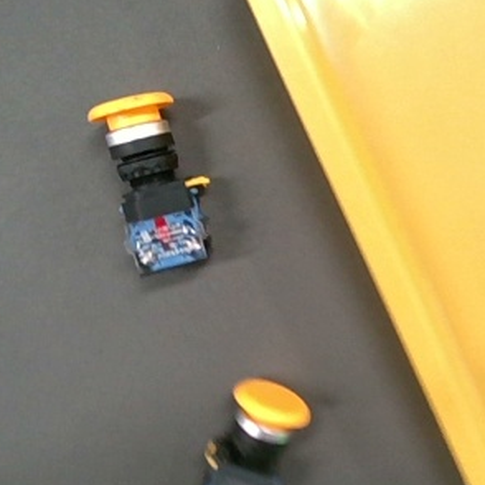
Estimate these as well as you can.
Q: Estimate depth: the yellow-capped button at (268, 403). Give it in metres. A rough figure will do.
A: 0.32 metres.
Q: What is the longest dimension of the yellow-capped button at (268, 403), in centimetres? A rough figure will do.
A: 4 centimetres.
